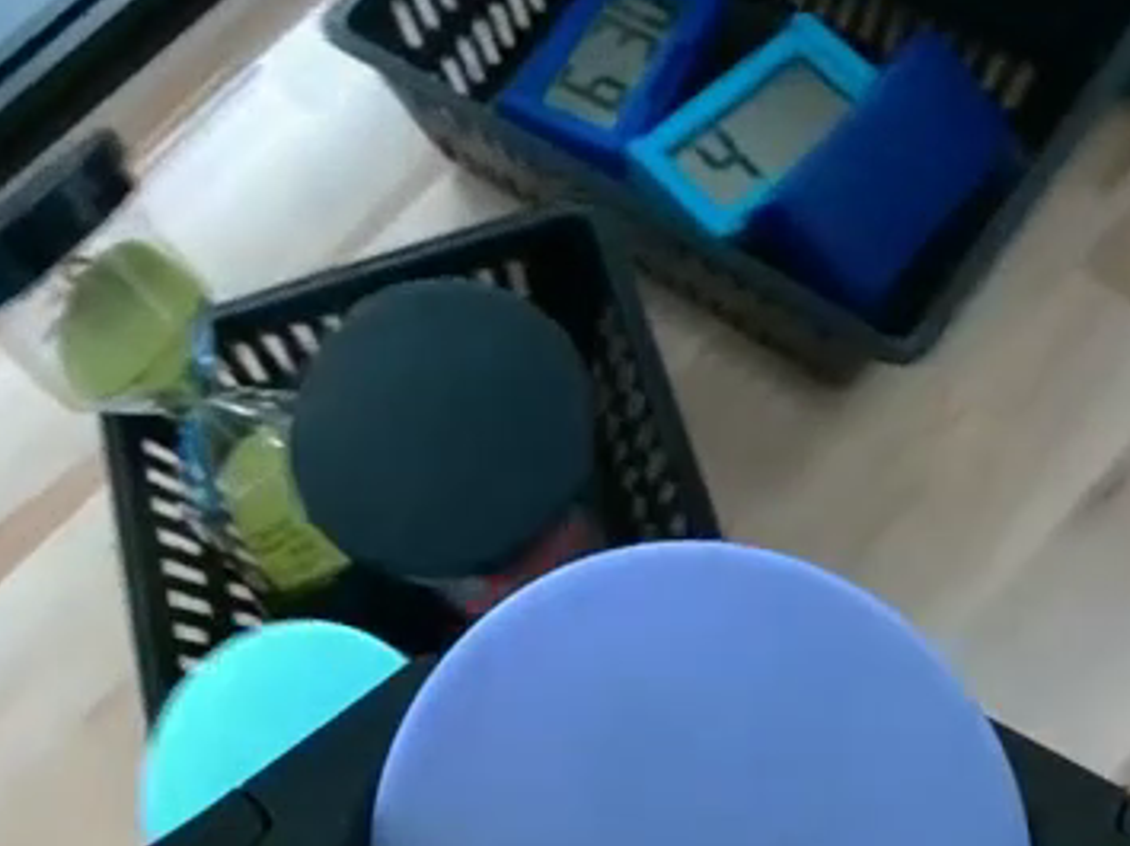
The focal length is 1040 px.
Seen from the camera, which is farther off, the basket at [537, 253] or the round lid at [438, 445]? The basket lies farther out.
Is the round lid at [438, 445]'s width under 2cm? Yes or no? no
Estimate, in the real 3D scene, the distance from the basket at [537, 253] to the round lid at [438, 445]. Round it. ~9cm
